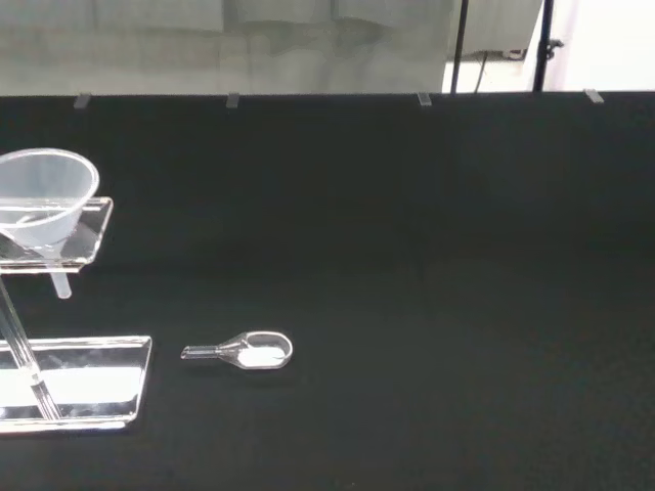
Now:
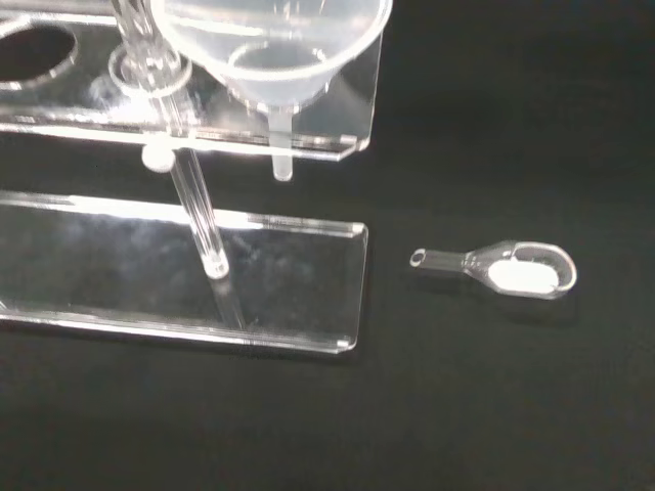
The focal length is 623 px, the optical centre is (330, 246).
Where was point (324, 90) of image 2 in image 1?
[73, 232]
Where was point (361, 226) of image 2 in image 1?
[147, 338]
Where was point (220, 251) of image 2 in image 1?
[33, 363]
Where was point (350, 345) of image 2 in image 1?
[132, 417]
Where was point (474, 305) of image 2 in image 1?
[226, 379]
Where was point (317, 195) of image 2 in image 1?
[117, 321]
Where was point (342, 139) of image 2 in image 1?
[78, 260]
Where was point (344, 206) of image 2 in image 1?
[137, 326]
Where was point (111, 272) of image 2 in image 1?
out of view
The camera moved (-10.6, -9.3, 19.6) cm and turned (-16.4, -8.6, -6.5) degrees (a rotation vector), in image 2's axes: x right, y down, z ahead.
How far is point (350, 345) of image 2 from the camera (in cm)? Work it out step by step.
In image 1: (132, 417)
Lens distortion: small
Without the rotation = (132, 417) rotated by (16.4, 8.6, 6.5) degrees = (229, 215)
Shift in y = 215 - 345 = -130 px
Pixels from centre = 215 - 246 = -31 px
Depth = (focal length * move down - pixels from centre * move ahead) / shift = (623 * (-9.3) - (-31) * 19.6) / (-130) = (-5793.9 - (-607.6)) / (-130) = -5186.3 / (-130) = 39.9 cm
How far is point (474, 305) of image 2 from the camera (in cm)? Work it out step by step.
In image 1: (226, 379)
Lens distortion: small
Without the rotation = (226, 379) rotated by (16.4, 8.6, 6.5) degrees = (318, 191)
Shift in x = 318 - 474 = -156 px
Pixels from centre = 318 - 330 = -12 px
Depth = (focal length * move right - pixels from centre * move ahead) / shift = (623 * (-10.6) - (-12) * 19.6) / (-156) = (-6603.8 - (-235.2)) / (-156) = -6368.6 / (-156) = 40.8 cm
